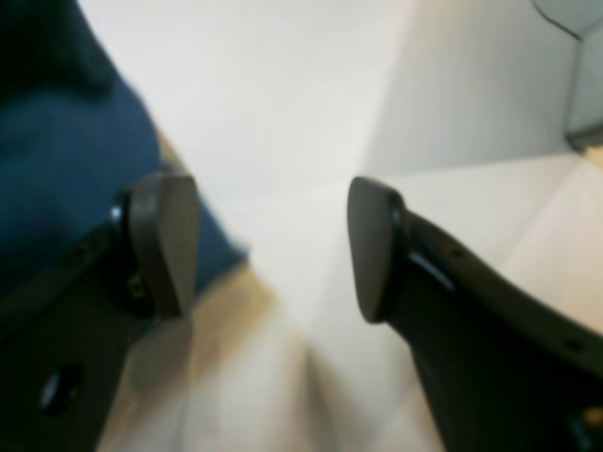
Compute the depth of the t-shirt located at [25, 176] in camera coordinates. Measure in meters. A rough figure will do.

0.17 meters.

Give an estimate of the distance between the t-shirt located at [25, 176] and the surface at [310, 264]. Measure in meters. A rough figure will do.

0.17 meters.

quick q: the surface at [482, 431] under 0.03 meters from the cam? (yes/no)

No.

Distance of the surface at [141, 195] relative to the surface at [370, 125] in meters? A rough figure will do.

0.21 meters.

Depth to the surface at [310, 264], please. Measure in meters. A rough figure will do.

0.23 meters.

